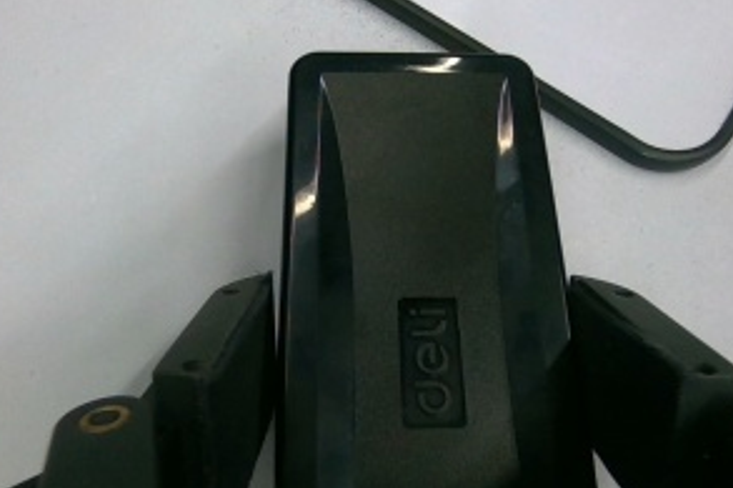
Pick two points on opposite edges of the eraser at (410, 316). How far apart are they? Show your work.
Physical size ≈ 4.3 cm
Endpoints: (283, 316), (566, 316)
Size in pixels = 566 − 283 = 283 px
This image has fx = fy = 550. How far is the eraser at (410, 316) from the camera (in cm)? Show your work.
Distance from the camera = focal length × physical size ÷ size in pixels = 550 × 4.3 ÷ 283 = 8.4 cm
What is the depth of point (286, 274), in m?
0.085
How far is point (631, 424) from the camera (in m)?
0.073
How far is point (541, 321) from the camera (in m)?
0.083
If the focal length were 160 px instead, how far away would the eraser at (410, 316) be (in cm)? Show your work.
Distance from the camera = focal length × physical size ÷ size in pixels = 160 × 4.3 ÷ 283 = 2.4 cm
